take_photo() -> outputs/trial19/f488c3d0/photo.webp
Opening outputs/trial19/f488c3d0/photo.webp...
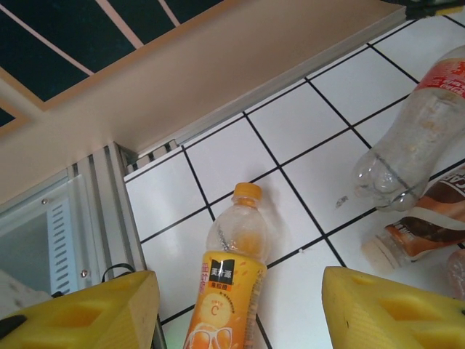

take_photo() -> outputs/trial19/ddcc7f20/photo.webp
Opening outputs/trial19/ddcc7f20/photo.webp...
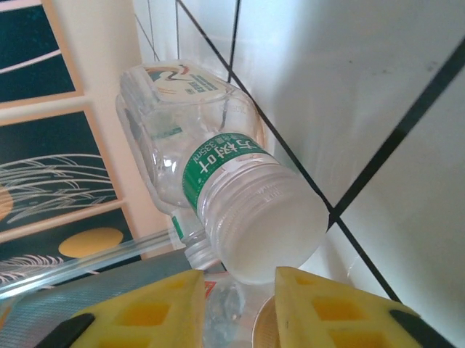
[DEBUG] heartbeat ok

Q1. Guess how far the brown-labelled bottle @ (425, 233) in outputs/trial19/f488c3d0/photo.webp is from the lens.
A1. Roughly 240 millimetres

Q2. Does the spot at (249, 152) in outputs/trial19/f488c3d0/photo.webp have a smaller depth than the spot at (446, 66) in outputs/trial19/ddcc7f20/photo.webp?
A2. No

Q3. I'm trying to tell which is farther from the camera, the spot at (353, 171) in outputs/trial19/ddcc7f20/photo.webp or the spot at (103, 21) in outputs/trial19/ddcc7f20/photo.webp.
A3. The spot at (103, 21) in outputs/trial19/ddcc7f20/photo.webp

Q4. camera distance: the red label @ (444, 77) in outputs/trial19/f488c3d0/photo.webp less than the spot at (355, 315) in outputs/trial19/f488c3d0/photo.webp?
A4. No

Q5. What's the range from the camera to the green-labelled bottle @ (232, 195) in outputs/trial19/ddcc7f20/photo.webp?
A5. Roughly 95 millimetres

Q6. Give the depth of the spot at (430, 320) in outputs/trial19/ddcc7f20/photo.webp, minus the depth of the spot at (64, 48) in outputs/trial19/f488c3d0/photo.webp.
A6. -244 millimetres

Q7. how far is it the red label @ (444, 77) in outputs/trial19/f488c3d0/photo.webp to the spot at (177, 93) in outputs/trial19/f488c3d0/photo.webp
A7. Roughly 331 millimetres

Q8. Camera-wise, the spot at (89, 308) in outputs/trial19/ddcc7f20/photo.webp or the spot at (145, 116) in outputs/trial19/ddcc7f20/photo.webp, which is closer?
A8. The spot at (89, 308) in outputs/trial19/ddcc7f20/photo.webp

